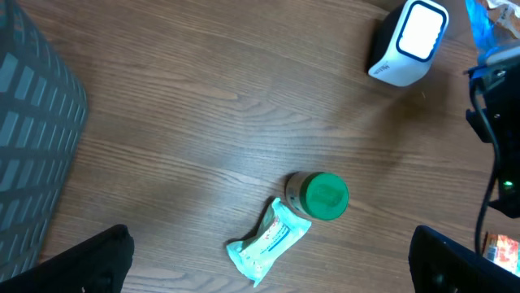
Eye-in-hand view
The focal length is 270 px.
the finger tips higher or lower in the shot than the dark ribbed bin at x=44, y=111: Lower.
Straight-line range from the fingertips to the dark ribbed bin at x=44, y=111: 26.9 centimeters.
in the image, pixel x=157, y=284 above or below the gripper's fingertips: Below.
